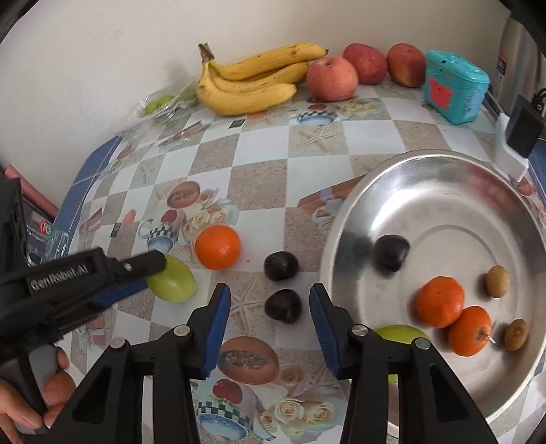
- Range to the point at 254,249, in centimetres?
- ~19.5 cm
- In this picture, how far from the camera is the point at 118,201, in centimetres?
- ~30.6 cm
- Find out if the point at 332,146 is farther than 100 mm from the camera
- yep
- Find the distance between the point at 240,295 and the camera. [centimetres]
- ~17.8 cm
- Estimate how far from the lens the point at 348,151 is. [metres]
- ~0.218 m
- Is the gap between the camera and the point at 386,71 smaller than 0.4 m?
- yep
